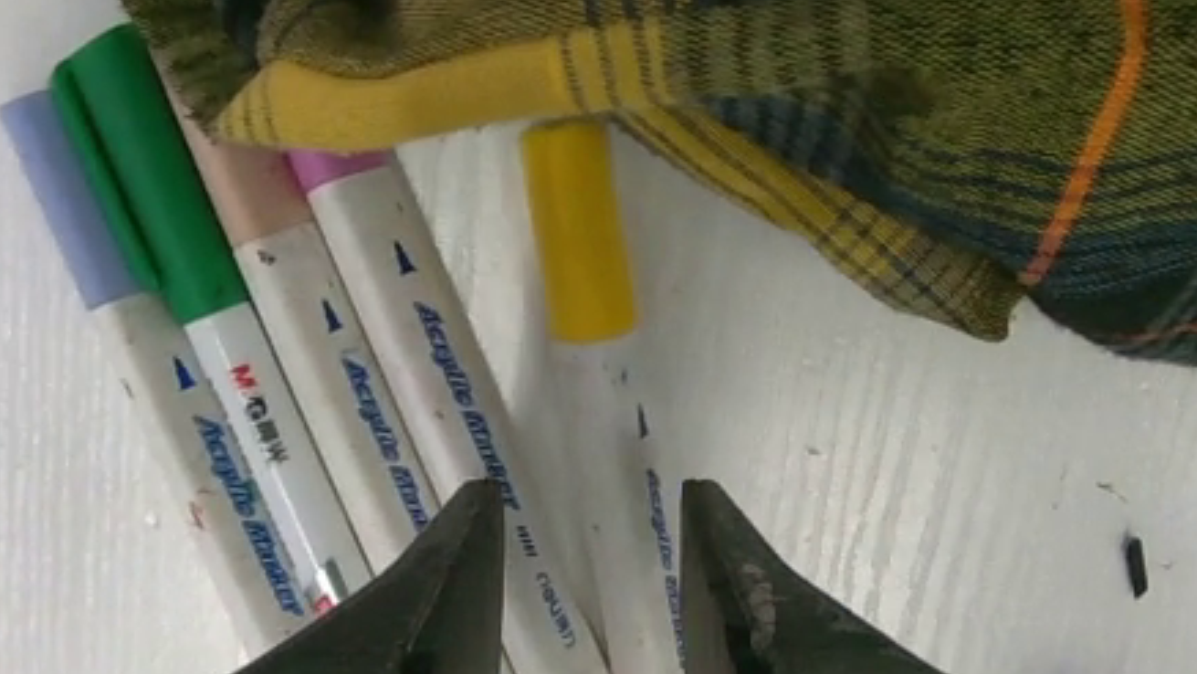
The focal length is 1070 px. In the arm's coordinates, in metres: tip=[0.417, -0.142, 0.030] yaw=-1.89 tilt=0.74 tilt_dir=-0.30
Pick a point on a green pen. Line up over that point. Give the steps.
Green pen: pixel (110, 100)
Spot straight below the gripper: (589, 494)
Offset right in the image ≈ -0.064 m
Offset up in the image ≈ 0.056 m
Image right, in the arm's axes = (cos(yaw), sin(yaw)) = (cos(-1.89), sin(-1.89)) = (-0.314, -0.949)
Image up, in the arm's axes = (-sin(yaw), cos(yaw)) = (0.949, -0.314)
Move = offset right * image right + offset up * image up = -0.064 * (-0.314, -0.949) + 0.056 * (0.949, -0.314) = (0.073, 0.043) m
Target = tip + move = (0.417, -0.142) + (0.073, 0.043) = (0.490, -0.099) m
Length of the move = sqrt(0.073^2 + 0.043^2) = 0.085 m
Already lined up (within 0.02 m)? 0.085 >= 0.02, so no
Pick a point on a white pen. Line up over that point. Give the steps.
White pen: pixel (179, 409)
Spot straight below the gripper: (589, 494)
Offset right in the image ≈ -0.058 m
Offset up in the image ≈ 0.012 m
Image right, in the arm's axes = (cos(yaw), sin(yaw)) = (cos(-1.89), sin(-1.89)) = (-0.314, -0.949)
Image up, in the arm's axes = (-sin(yaw), cos(yaw)) = (0.949, -0.314)
Move = offset right * image right + offset up * image up = -0.058 * (-0.314, -0.949) + 0.012 * (0.949, -0.314) = (0.030, 0.051) m
Target = tip + move = (0.417, -0.142) + (0.030, 0.051) = (0.447, -0.091) m
Length of the move = sqrt(0.030^2 + 0.051^2) = 0.059 m
Already lined up (within 0.02 m)? 0.059 >= 0.02, so no
